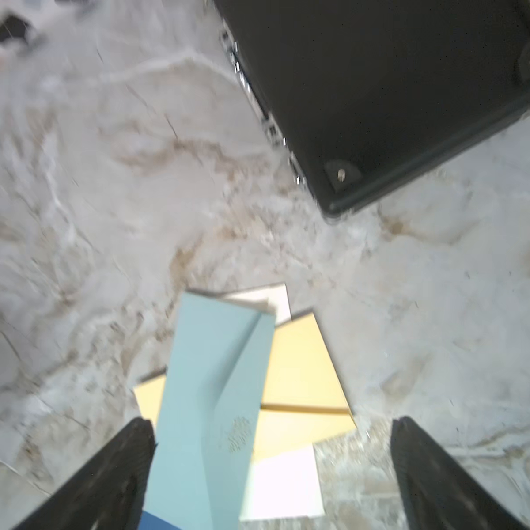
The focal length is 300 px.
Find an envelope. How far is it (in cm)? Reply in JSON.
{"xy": [205, 425], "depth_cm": 31.6}
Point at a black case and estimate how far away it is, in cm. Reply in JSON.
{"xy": [378, 85], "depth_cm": 24.0}
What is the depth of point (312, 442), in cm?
29.8
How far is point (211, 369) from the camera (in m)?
0.316
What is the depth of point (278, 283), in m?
0.317
